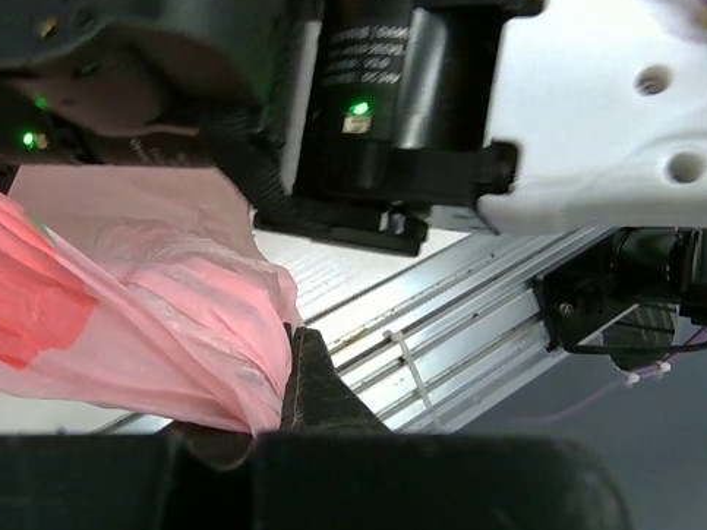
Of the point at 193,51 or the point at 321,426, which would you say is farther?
the point at 193,51

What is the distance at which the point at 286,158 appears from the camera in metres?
0.164

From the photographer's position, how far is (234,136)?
0.470 feet

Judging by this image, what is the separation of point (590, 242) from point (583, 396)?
13.6 centimetres

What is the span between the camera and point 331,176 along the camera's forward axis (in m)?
0.161

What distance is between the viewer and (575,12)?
145mm

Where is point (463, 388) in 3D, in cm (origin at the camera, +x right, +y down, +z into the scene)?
(8.7, 9.9, 46.4)

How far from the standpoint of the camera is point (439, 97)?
6.13 inches

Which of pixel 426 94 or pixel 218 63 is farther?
pixel 426 94

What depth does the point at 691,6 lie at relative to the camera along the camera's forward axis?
5.41 inches

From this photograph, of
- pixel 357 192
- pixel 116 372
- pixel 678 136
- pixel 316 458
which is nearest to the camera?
pixel 316 458

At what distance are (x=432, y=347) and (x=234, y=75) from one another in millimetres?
356

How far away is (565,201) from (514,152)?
0.68 inches

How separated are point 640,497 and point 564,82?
53.1 centimetres

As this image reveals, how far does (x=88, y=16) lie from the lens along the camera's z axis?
0.323 feet

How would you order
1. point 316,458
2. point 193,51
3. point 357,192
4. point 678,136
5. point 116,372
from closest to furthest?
point 316,458
point 193,51
point 678,136
point 357,192
point 116,372

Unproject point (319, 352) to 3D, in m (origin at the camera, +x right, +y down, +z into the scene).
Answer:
(-0.007, 0.019, 0.124)

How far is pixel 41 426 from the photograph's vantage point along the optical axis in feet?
1.110

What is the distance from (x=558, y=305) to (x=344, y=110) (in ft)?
1.245

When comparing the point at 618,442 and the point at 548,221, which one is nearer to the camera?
the point at 548,221

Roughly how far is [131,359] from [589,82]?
0.156 metres

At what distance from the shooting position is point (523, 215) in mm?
152

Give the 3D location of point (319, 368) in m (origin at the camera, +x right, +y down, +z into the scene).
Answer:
(-0.007, 0.020, 0.113)
